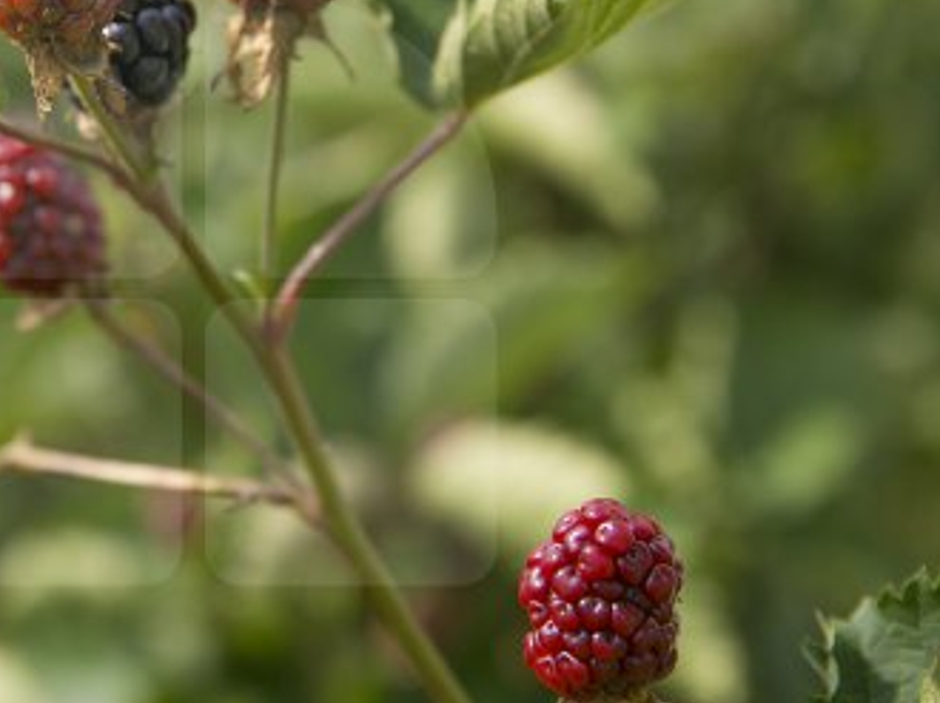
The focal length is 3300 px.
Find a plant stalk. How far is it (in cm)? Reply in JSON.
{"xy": [331, 488], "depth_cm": 31.7}
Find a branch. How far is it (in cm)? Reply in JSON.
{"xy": [135, 473], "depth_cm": 33.4}
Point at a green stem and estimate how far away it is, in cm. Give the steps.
Position in the image: (274, 186)
Endpoints: (266, 280), (283, 69)
Apparent size = sqrt((283 - 266)**2 + (280 - 69)**2) = 212 px
Physical size ~ 2.1 cm
Distance from the camera = focal length * physical size / apparent size = 3300 * 2.1 / 212 = 32.7 cm
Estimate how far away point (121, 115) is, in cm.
31.4
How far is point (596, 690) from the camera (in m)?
0.302
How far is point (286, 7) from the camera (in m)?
0.322
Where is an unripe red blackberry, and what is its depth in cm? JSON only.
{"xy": [602, 604], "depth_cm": 30.0}
